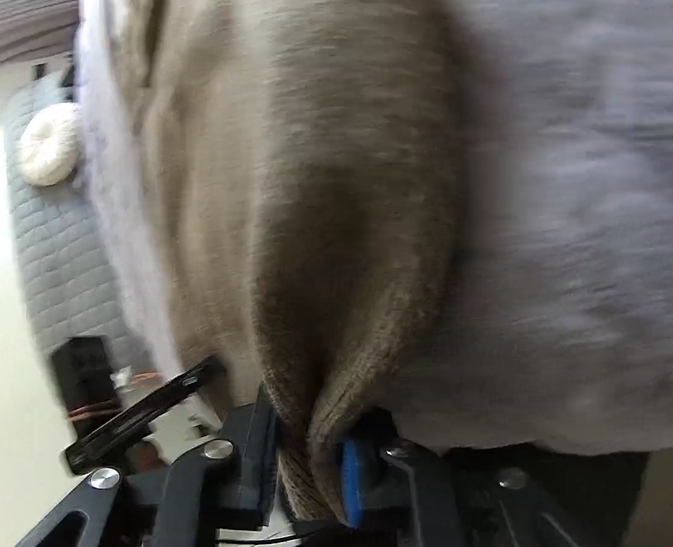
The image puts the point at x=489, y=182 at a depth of 8.9 centimetres.
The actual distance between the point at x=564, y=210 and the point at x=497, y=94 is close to 3.2 centimetres.
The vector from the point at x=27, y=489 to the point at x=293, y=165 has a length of 179.1 centimetres.
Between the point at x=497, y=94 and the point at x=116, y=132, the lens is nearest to the point at x=497, y=94.
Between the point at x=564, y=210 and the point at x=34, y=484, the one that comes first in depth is the point at x=564, y=210.
